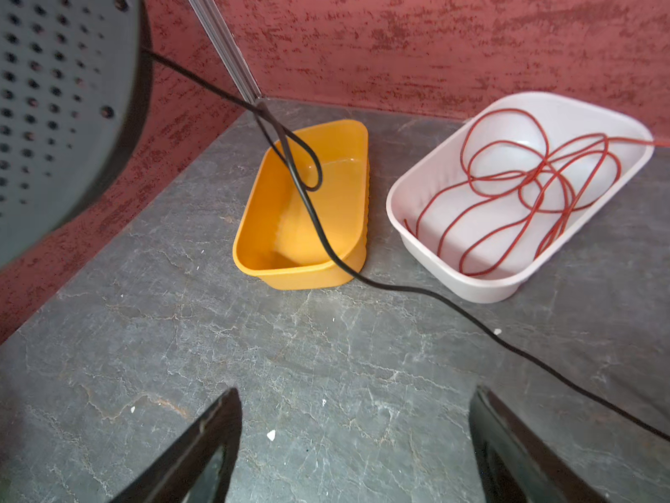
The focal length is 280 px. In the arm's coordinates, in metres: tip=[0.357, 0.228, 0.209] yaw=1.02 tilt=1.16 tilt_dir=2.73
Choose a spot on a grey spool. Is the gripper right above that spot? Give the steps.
Grey spool: at (52, 74)
Where the gripper would land: (414, 454)
Error right in the image ~ -0.062 m
Error up in the image ~ 0.069 m
Image right, in the arm's axes = (cos(yaw), sin(yaw)) = (cos(1.02), sin(1.02)) = (0.523, 0.852)
Image up, in the arm's axes = (-sin(yaw), cos(yaw)) = (-0.852, 0.523)
Move = error right * image right + error up * image up = -0.062 * (0.523, 0.852) + 0.069 * (-0.852, 0.523) = (-0.091, -0.017) m
Goal = tip + move = (0.357, 0.228) + (-0.091, -0.017) = (0.266, 0.211) m
Length of the move = sqrt((-0.091)**2 + (-0.017)**2) = 0.093 m
Lined up (within 0.02 m)? 0.093 >= 0.02, so no
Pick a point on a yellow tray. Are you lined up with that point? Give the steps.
Yellow tray: at (279, 252)
Where the gripper would land: (414, 454)
Error right in the image ~ -0.159 m
Error up in the image ~ 0.226 m
Image right, in the arm's axes = (cos(yaw), sin(yaw)) = (cos(1.02), sin(1.02)) = (0.523, 0.852)
Image up, in the arm's axes = (-sin(yaw), cos(yaw)) = (-0.852, 0.523)
Move = error right * image right + error up * image up = -0.159 * (0.523, 0.852) + 0.226 * (-0.852, 0.523) = (-0.276, -0.017) m
Goal = tip + move = (0.357, 0.228) + (-0.276, -0.017) = (0.081, 0.211) m
Length of the move = sqrt((-0.276)**2 + (-0.017)**2) = 0.277 m
Lined up (within 0.02 m)? 0.277 >= 0.02, so no
